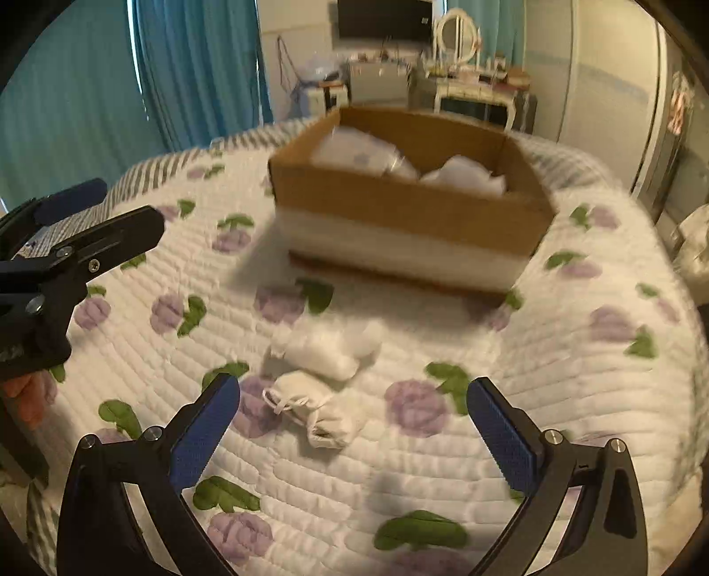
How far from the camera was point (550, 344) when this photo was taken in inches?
6.31

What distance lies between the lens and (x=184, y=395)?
0.175 meters

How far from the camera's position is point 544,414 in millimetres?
123

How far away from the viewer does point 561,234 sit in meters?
0.246

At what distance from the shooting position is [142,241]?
8.3cm

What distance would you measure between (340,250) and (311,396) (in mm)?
121

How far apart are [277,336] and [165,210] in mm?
286

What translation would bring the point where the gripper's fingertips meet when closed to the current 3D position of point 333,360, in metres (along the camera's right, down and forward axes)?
(-0.013, 0.001, 0.032)

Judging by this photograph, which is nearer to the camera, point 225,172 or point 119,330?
point 119,330

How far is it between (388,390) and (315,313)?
84mm

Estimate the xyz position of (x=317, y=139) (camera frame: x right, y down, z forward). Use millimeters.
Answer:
(-36, -159, 241)

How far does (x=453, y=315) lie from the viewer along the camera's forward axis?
221 millimetres

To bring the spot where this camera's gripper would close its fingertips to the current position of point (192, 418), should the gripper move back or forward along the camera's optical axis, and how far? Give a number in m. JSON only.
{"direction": "back", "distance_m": 0.060}

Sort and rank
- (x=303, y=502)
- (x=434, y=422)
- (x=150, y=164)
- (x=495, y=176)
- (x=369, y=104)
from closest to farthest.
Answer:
(x=303, y=502)
(x=434, y=422)
(x=495, y=176)
(x=150, y=164)
(x=369, y=104)

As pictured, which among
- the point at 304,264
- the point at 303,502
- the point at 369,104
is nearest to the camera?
the point at 303,502

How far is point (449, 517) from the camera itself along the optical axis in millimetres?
103

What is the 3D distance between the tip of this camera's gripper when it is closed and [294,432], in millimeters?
68

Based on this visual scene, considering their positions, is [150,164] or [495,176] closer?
[495,176]

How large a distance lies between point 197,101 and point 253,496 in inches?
90.44

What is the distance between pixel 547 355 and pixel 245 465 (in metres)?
0.220

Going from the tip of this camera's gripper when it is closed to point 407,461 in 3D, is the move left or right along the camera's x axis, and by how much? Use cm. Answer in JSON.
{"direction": "right", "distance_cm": 3.1}

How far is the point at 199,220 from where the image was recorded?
30.2 cm

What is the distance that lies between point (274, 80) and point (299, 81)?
18.2 cm

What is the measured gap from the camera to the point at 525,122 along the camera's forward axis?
5.225 feet

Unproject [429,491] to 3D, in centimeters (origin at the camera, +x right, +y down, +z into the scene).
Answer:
(4.3, 11.1, 12.3)

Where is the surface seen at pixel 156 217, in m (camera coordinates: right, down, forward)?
(-0.080, -0.033, 0.086)

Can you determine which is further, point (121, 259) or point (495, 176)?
point (495, 176)
